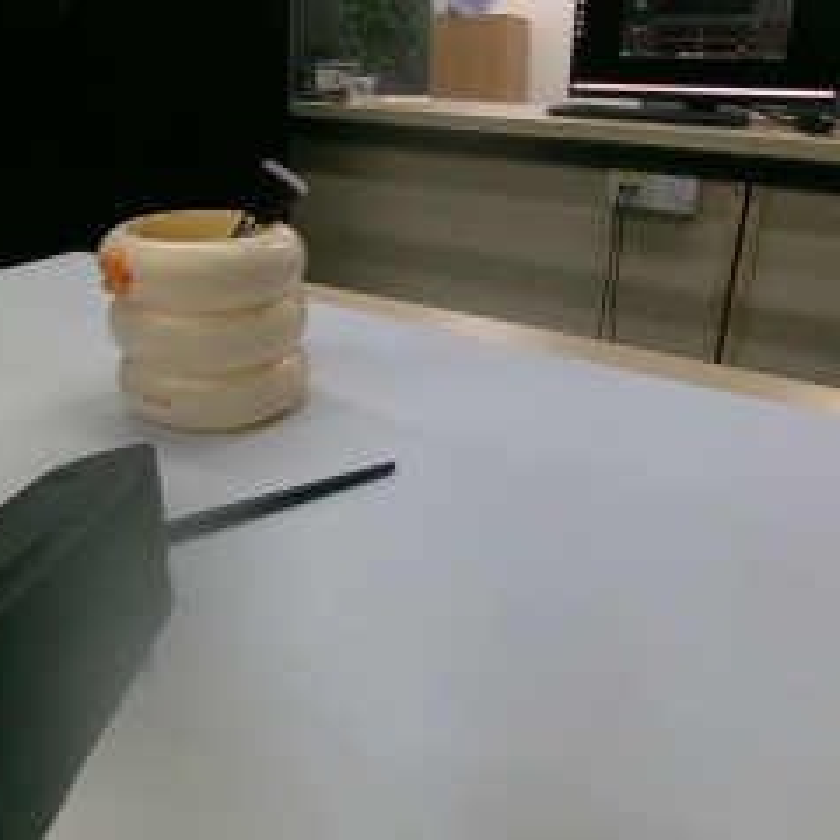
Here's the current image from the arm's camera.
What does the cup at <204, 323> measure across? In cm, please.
Roughly 9.6 centimeters
